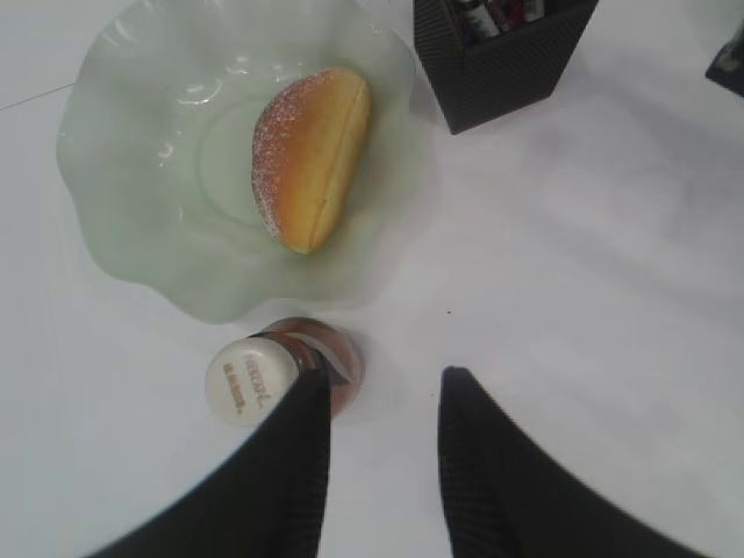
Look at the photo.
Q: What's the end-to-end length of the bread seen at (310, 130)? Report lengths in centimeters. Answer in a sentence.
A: Physically, the bread seen at (310, 130) is about 10.8 centimeters in length.
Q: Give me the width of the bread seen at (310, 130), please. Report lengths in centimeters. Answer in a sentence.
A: A grasp on the bread seen at (310, 130) requires a jaw opening of about 6.2 centimeters.
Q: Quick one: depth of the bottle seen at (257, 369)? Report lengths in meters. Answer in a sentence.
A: The distance from the camera to the bottle seen at (257, 369) is 0.202 meters.
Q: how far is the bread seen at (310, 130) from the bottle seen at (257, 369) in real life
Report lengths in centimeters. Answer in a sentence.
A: The straight-line distance between the bottle seen at (257, 369) and the bread seen at (310, 130) is 16.7 centimeters.
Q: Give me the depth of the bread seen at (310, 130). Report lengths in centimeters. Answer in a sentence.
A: The depth of the bread seen at (310, 130) is 32.5 centimeters.
